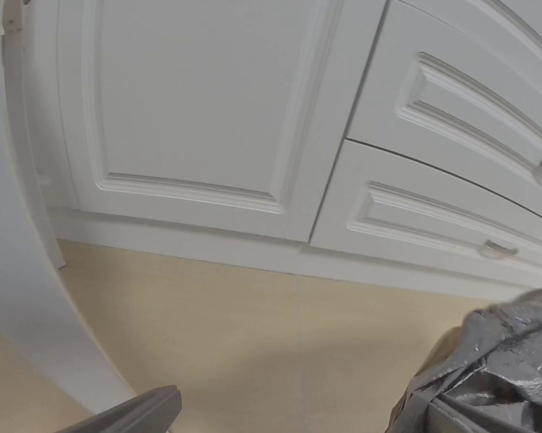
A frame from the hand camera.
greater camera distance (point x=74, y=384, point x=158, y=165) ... point x=158, y=165
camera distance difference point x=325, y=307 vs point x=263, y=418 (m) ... 0.171
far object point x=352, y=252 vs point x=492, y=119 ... point x=352, y=252
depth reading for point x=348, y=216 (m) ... 0.387
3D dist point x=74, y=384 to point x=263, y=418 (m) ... 0.248
